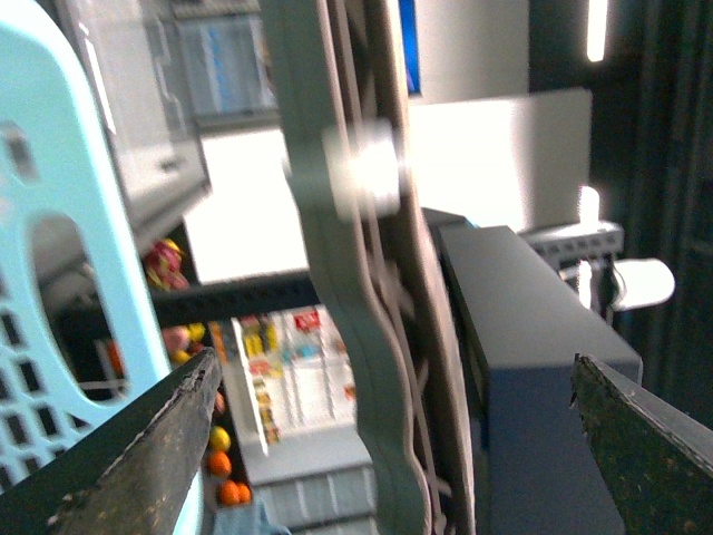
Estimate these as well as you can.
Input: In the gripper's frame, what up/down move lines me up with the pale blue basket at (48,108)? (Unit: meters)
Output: The gripper's vertical error to the pale blue basket at (48,108), expressed in its own frame, is 0.033 m up.
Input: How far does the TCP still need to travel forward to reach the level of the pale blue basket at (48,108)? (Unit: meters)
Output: Along where the gripper points, the separation between its tips and the pale blue basket at (48,108) is 0.138 m.
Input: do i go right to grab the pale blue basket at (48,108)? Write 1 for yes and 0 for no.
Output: 0
